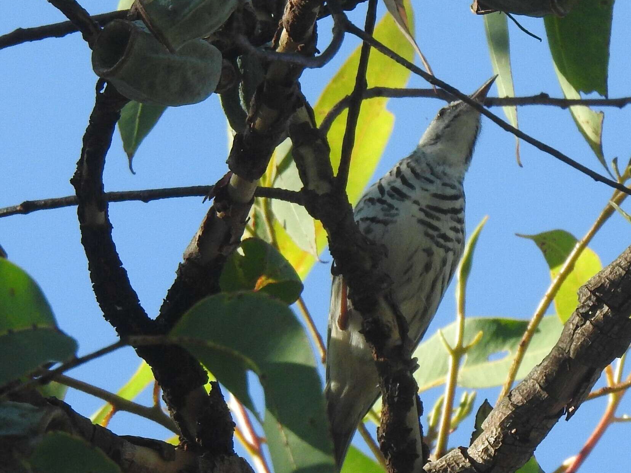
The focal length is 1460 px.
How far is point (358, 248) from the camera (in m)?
0.534
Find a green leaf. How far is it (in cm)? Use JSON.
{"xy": [285, 421], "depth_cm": 43.4}
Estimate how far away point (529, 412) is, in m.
0.543
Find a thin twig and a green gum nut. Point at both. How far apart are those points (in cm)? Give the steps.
Thin twig: pixel (535, 98), depth ≈ 48.2 cm
Green gum nut: pixel (154, 65), depth ≈ 42.9 cm
Gap across the image ≈ 11.7 cm
Depth gap = 48.2 − 42.9 = 5.3 cm
Distance = √(gap across the image² + depth gap²) = √(11.7² + 5.3²) = 12.8 cm
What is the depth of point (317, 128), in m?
0.543
